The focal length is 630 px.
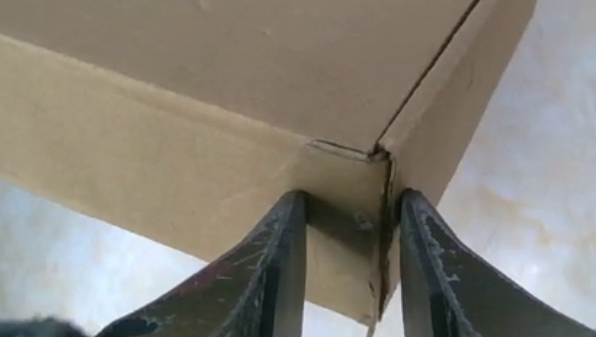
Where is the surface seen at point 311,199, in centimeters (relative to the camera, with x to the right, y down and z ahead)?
(0.3, 0.7, 14.2)

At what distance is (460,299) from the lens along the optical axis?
8.4cm

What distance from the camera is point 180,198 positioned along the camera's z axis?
0.550 feet

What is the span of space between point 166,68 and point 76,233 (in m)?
0.391

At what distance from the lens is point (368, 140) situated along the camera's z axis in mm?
130

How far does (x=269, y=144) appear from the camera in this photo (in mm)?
138

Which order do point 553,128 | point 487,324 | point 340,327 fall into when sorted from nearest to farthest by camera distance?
point 487,324 < point 553,128 < point 340,327

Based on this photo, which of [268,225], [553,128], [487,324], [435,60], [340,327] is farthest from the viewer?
[340,327]

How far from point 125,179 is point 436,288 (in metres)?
0.106

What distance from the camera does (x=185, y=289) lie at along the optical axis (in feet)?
0.306

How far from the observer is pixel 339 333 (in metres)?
0.395

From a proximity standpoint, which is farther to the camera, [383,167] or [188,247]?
[188,247]

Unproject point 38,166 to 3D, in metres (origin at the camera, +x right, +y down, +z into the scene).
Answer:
(-0.075, -0.001, 0.193)

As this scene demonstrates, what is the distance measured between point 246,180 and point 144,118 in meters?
0.029

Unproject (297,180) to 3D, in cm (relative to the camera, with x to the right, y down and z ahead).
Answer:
(0.0, 0.3, 14.1)

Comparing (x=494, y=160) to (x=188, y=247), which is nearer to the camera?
(x=188, y=247)

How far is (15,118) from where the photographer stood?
0.598 feet

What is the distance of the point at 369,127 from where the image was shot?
13.3cm

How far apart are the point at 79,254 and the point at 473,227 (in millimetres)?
304

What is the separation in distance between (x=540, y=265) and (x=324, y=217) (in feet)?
0.781

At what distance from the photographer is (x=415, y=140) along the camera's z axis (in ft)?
0.449

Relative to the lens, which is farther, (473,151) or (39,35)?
(473,151)

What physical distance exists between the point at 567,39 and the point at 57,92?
285mm
